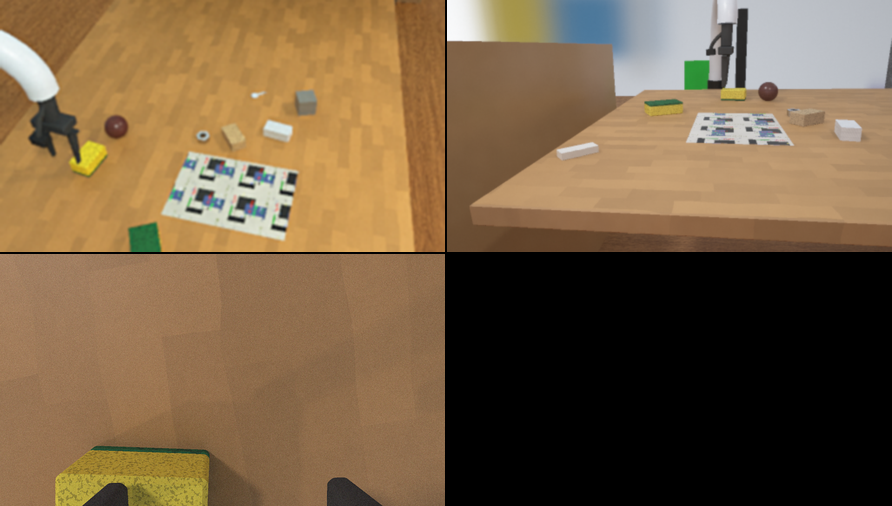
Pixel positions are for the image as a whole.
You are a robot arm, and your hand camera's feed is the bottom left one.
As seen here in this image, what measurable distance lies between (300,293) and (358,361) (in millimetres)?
42

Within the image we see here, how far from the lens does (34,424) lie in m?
0.15

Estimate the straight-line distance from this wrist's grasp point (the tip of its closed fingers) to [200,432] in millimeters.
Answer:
47

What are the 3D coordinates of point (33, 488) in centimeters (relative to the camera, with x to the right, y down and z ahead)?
(-9.0, 5.2, 15.7)

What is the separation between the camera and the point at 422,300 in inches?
6.08

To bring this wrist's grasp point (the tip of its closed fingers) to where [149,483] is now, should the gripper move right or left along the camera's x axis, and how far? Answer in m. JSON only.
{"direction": "left", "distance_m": 0.028}

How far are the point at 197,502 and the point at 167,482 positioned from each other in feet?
0.04

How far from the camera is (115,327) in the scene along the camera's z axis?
0.15 m

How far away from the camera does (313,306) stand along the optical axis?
6.04 inches

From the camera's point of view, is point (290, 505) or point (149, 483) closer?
point (149, 483)

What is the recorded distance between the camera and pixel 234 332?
0.15 m

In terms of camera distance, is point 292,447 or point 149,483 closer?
point 149,483

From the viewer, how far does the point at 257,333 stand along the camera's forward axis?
154 millimetres

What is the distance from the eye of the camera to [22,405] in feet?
0.50

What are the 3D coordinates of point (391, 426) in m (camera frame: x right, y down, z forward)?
(0.081, 0.023, 0.159)

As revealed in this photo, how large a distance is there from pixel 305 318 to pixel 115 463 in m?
0.10

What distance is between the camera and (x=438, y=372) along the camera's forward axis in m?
0.16

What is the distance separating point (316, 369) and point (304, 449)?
0.126 feet

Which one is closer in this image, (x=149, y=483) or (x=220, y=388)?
(x=149, y=483)

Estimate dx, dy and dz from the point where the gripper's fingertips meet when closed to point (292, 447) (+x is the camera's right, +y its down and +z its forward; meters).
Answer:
(0.032, -0.008, 0.045)

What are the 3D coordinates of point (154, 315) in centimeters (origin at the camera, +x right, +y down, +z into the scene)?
(-3.1, -3.0, 15.2)

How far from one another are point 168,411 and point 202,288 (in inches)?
2.32

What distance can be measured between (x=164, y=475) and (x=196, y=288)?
0.271ft

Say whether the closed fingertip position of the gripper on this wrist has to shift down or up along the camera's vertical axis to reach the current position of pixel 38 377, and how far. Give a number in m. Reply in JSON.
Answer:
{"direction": "up", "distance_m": 0.042}

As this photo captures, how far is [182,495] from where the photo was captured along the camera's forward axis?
119 millimetres
